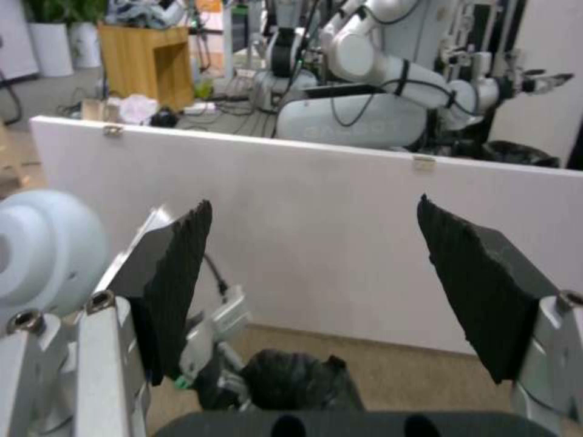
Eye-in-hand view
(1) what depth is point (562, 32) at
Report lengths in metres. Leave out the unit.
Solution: 1.350
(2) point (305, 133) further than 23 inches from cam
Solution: yes
